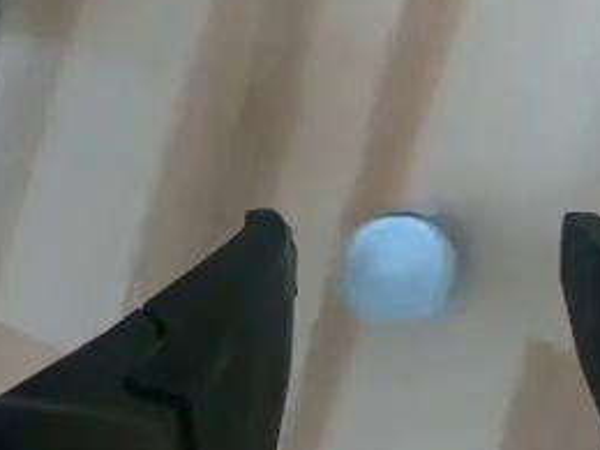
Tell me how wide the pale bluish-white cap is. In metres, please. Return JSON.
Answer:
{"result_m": 0.018}
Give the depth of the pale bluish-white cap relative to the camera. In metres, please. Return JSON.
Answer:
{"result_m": 0.121}
